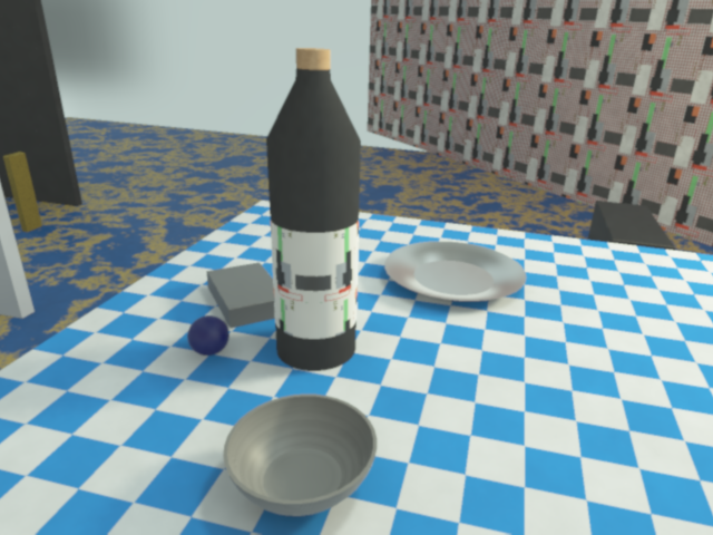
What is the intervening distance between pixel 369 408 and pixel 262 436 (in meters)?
0.109

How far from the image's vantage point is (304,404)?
46.2 cm

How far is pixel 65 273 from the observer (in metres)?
2.460

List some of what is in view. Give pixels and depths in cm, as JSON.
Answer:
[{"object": "bowl", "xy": [300, 453], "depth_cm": 44.9}, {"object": "ball", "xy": [207, 336], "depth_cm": 56.0}, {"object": "plate", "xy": [455, 271], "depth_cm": 78.3}, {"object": "box", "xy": [243, 293], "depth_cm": 66.0}]

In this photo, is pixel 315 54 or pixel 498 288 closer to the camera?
pixel 315 54

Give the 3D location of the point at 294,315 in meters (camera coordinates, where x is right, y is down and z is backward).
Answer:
(-0.062, 0.049, -0.537)

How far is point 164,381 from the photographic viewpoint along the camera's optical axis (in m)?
0.542

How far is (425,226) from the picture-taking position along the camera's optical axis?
0.965m

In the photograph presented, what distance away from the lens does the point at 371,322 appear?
25.69 inches

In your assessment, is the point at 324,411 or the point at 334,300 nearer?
the point at 324,411

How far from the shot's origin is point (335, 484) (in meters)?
0.419

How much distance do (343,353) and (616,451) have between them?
0.906 feet

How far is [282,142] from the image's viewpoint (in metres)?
0.471

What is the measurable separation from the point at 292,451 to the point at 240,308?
8.84 inches

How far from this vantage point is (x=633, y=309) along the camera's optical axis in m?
0.695

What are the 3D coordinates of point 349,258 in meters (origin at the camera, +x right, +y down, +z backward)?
(-0.007, -0.009, -0.525)

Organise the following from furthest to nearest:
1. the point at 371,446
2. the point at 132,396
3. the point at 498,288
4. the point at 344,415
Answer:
the point at 498,288 → the point at 132,396 → the point at 344,415 → the point at 371,446

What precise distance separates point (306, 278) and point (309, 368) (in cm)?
10.5
